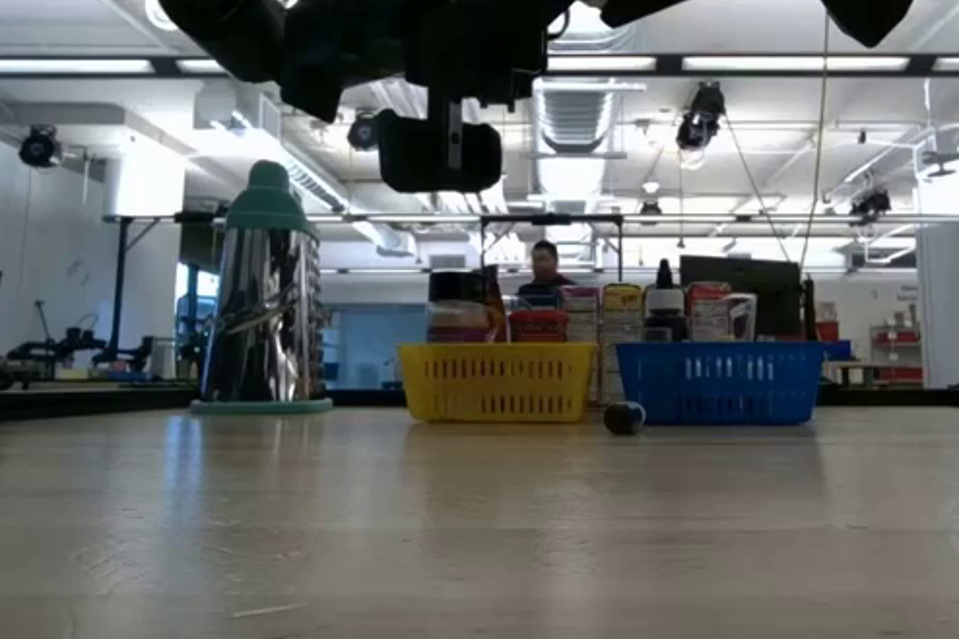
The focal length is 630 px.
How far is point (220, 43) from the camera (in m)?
0.365
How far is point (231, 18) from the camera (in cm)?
36.0
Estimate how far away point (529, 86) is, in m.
0.388
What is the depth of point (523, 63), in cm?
37.2
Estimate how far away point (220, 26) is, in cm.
36.0
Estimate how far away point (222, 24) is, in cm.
36.0
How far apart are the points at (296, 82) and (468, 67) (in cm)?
13.9
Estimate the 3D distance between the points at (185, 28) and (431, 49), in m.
0.170
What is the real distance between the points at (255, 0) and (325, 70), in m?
0.052
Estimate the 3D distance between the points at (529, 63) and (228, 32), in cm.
17.1
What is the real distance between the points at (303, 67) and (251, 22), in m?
0.035
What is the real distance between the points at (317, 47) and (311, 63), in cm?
1.6
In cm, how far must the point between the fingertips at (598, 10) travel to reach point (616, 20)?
1.3
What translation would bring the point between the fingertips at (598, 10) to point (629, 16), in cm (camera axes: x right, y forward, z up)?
1.4, -0.8, -0.7
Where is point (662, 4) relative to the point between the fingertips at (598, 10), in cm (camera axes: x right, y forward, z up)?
2.9, -1.2, -0.3
